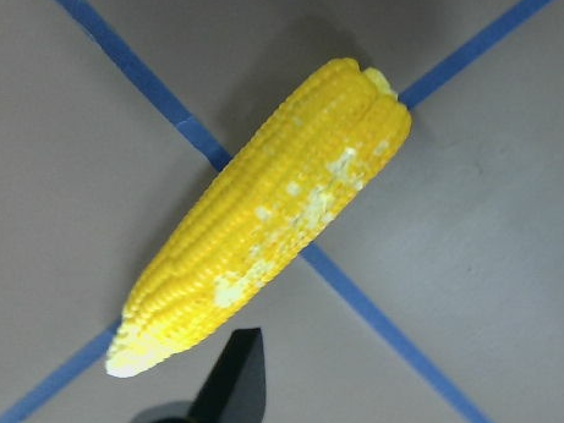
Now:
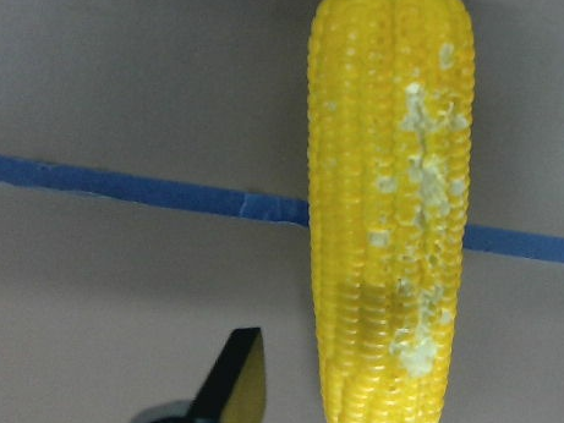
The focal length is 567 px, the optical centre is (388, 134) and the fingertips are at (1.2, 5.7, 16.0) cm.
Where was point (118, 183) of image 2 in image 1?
[115, 45]
